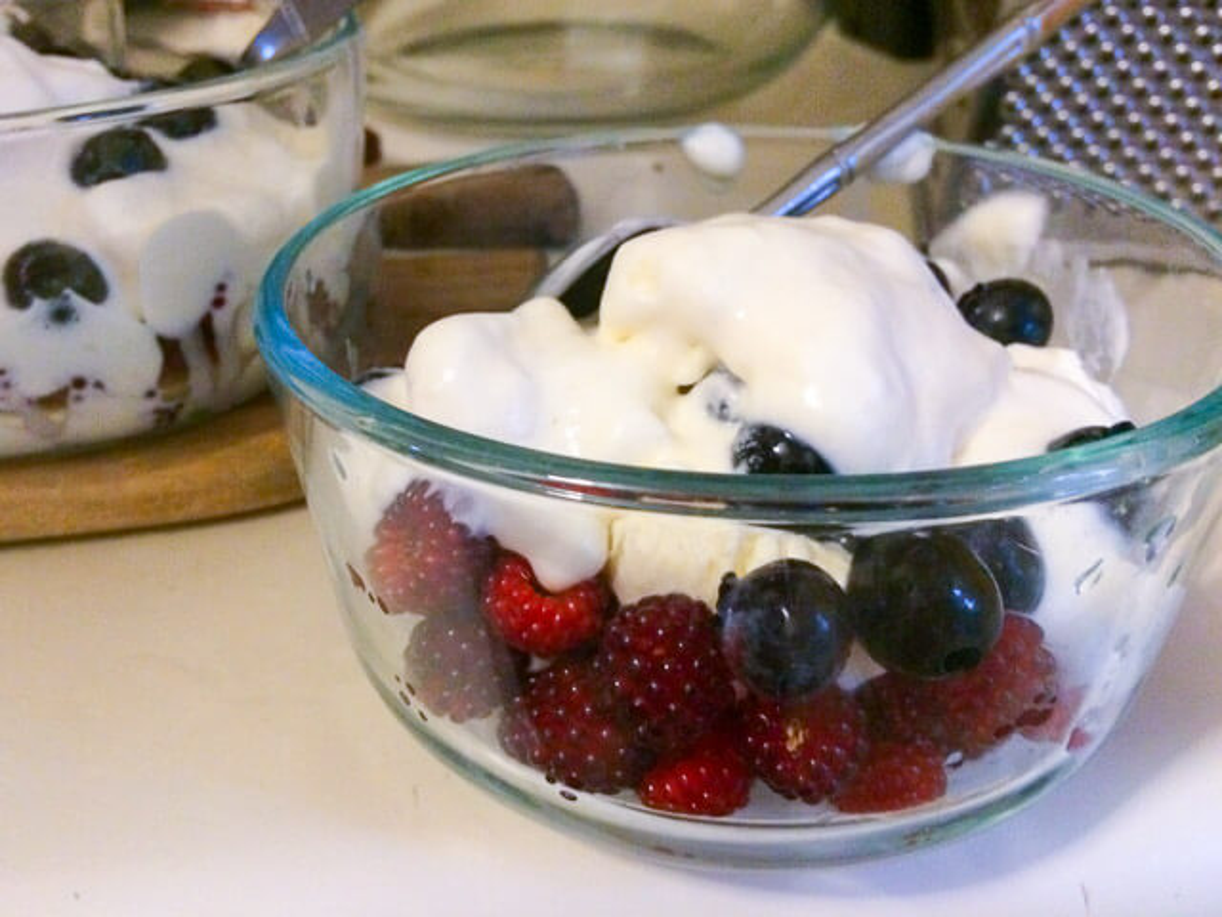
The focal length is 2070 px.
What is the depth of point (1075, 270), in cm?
32.0
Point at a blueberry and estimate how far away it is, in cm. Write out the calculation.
Pixel: (923, 604)
Opposite edges: (854, 556), (990, 648)
Size in pixels = √((990 − 854)² + (648 − 556)²) = 164 px
Real size ≈ 1.7 cm
Distance = focal length × real size ÷ size in pixels = 2070 × 1.7 ÷ 164 = 21.5 cm
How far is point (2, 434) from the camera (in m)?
0.309
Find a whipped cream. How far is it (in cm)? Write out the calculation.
Pixel: (736, 369)
Opposite edges: (358, 478), (1074, 352)
Size in pixels = √((1074 − 358)² + (478 − 352)²) = 727 px
Real size ≈ 8.7 cm
Distance = focal length × real size ÷ size in pixels = 2070 × 8.7 ÷ 727 = 24.8 cm
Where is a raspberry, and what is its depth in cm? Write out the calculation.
Pixel: (969, 696)
Opposite edges: (871, 728), (1054, 667)
Size in pixels = √((1054 − 871)² + (728 − 667)²) = 193 px
Real size ≈ 2.1 cm
Distance = focal length × real size ÷ size in pixels = 2070 × 2.1 ÷ 193 = 22.5 cm
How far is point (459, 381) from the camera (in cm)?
24.4
